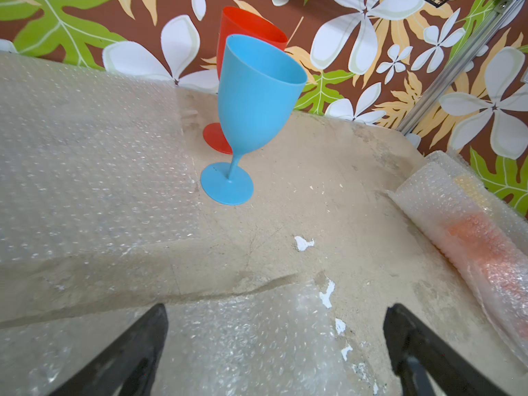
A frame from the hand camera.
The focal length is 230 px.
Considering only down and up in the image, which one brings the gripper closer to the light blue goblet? up
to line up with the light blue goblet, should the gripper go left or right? left
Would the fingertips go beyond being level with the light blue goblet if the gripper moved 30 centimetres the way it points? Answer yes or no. yes
